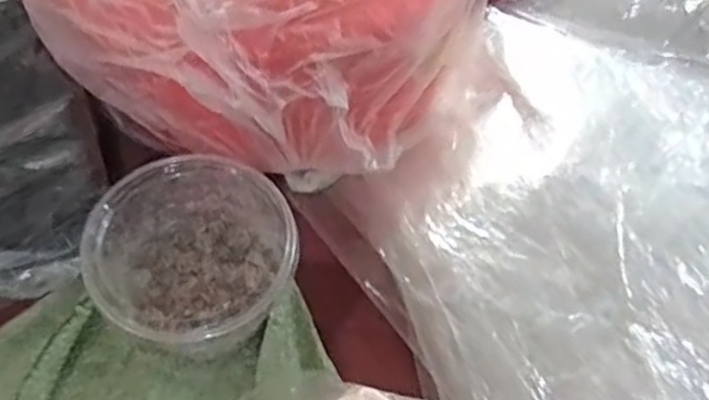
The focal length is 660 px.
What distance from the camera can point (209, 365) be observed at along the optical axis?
1.325 ft

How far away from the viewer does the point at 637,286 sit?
0.409 m

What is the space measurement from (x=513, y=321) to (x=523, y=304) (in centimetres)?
1.4

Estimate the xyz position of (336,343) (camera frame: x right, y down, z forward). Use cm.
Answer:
(-1.1, 9.0, 41.2)

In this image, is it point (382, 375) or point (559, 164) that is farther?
point (559, 164)

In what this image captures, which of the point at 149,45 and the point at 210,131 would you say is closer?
the point at 149,45

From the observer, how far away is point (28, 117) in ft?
1.305

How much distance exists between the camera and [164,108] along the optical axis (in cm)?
40.4

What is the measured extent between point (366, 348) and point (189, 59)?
0.201 metres

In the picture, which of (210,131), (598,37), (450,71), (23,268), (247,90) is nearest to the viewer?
(247,90)

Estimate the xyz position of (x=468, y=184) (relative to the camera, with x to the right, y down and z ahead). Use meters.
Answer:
(0.077, -0.010, 0.446)

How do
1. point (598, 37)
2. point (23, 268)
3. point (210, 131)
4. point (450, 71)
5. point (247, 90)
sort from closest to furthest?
point (247, 90), point (23, 268), point (210, 131), point (450, 71), point (598, 37)

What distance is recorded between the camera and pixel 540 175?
0.446m

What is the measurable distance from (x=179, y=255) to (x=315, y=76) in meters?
0.147

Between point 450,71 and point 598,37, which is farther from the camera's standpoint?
point 598,37

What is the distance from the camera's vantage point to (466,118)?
495 millimetres

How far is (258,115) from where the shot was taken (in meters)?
0.356

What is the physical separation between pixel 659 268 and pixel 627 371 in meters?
0.074

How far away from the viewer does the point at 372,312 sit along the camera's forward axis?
1.365 ft

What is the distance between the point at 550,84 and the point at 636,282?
173mm

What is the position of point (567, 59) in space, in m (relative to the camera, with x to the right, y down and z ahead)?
(0.168, -0.110, 0.520)

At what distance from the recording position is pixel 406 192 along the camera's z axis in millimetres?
455
